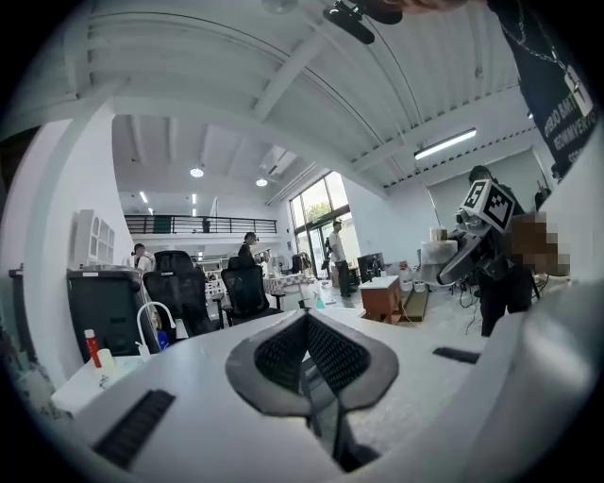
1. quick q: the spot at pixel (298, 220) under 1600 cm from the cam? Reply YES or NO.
YES
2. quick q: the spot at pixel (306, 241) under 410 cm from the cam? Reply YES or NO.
NO
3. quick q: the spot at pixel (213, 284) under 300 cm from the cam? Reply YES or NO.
NO
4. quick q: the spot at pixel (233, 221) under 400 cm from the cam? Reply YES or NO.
NO
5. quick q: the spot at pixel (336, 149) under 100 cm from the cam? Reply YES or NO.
NO
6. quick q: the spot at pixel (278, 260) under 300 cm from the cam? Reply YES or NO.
NO
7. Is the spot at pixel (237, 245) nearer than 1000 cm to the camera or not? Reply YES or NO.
YES
